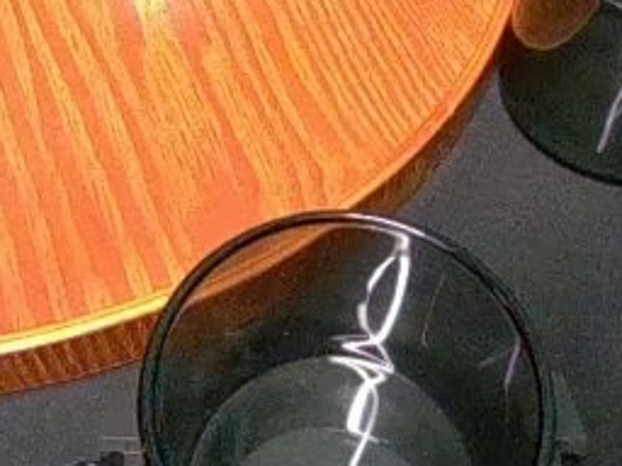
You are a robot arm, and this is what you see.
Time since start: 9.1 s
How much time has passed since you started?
9.1 s

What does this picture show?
It shows a clear dark-tinted glass vessel beside a round orange-brown wooden surface, with part of another dark glassy object in the upper right corner.

Report the depth value at the round orange-brown wooden tray at pixel (129, 81). Measure in cm.
About 25.8cm.

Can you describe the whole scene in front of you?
A rounded orange-brown wooden piece with visible grain fills the upper left, above a dark grey surface. A see-through dark glass vessel with bright white reflections stands in the lower middle. At the upper right, part of a dark, shiny round-edged object is visible next to a small brownish rounded shape.

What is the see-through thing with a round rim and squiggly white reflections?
It is a dark-tinted glass vessel, like a cup or bowl.

